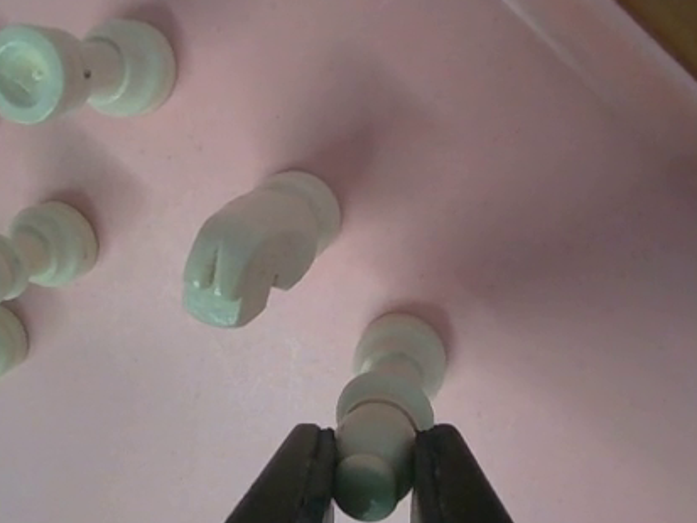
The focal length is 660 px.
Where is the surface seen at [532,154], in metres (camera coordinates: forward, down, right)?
(0.108, -0.018, 0.030)

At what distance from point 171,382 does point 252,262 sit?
0.062 metres

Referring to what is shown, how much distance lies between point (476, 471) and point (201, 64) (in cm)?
8.2

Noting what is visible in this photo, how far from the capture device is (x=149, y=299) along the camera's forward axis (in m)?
0.134

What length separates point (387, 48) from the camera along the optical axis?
0.108 metres

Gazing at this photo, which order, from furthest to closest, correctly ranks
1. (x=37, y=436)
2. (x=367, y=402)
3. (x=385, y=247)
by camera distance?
1. (x=37, y=436)
2. (x=385, y=247)
3. (x=367, y=402)

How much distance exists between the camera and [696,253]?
0.348 ft

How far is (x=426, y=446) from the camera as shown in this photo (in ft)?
0.270

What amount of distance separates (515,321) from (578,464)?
30 millimetres

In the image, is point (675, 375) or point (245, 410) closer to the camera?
point (675, 375)

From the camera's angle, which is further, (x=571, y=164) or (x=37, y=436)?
(x=37, y=436)

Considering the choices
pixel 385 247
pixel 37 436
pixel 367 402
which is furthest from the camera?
pixel 37 436

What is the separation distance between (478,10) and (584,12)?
1.7 centimetres

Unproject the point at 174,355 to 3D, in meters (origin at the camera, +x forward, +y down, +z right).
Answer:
(0.137, 0.019, -0.035)

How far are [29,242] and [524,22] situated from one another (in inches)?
3.71

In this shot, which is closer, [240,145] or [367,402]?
[367,402]

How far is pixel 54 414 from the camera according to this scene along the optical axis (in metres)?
0.149

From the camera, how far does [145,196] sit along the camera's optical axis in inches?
5.01

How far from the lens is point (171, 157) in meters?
0.124

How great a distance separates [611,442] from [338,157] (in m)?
0.071

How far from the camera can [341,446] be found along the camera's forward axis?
0.090m

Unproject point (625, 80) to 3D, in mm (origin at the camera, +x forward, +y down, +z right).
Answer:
(98, -28, 42)

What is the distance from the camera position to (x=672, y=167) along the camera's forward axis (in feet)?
0.336
